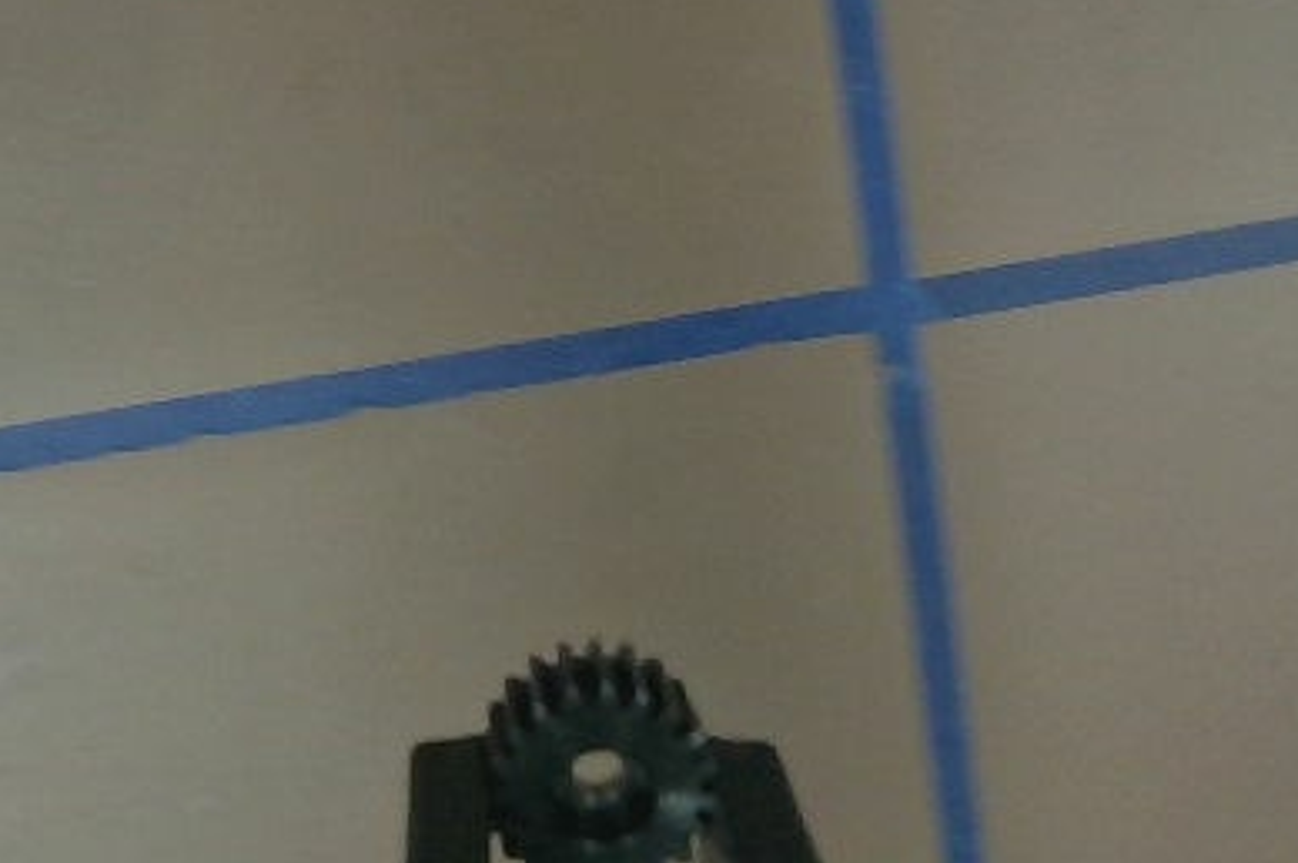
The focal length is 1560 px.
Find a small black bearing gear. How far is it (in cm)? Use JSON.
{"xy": [600, 764], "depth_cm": 15.4}
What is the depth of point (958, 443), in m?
0.342
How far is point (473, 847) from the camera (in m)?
0.134
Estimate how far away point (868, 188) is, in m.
0.329
